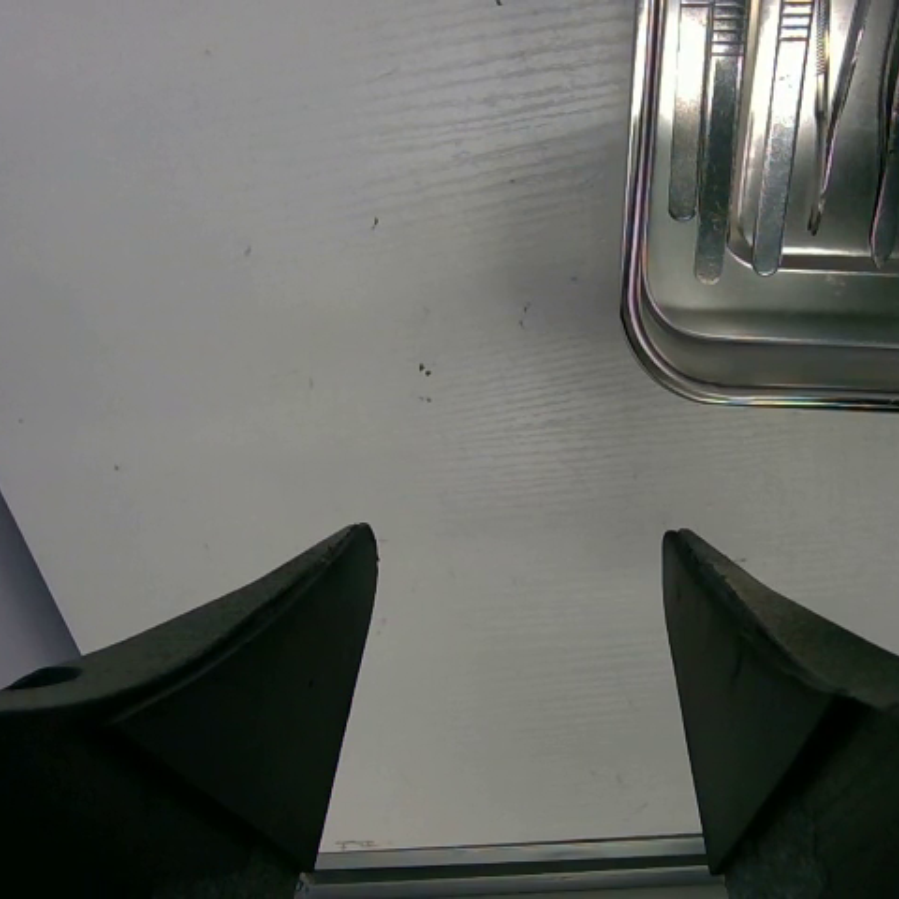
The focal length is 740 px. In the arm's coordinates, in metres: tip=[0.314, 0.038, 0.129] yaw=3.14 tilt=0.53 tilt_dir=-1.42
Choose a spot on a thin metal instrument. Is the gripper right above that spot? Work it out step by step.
Thin metal instrument: at (783, 169)
Going straight down, the gripper lands at: (565, 389)
Offset right in the image ≈ 0.065 m
Offset up in the image ≈ 0.072 m
Image right, in the arm's axes = (cos(yaw), sin(yaw)) = (cos(3.14), sin(3.14)) = (-1.000, 0.002)
Image up, in the arm's axes = (-sin(yaw), cos(yaw)) = (-0.002, -1.000)
Move = offset right × image right + offset up × image up = 0.065 × (-1.000, 0.002) + 0.072 × (-0.002, -1.000) = (-0.065, -0.072) m
Target = tip + move = (0.314, 0.038) + (-0.065, -0.072) = (0.249, -0.034) m
Distance to move = √((-0.065)² + (-0.072)²) = 0.097 m
Lined up (within 0.02 m)? 0.097 ≥ 0.02, so no
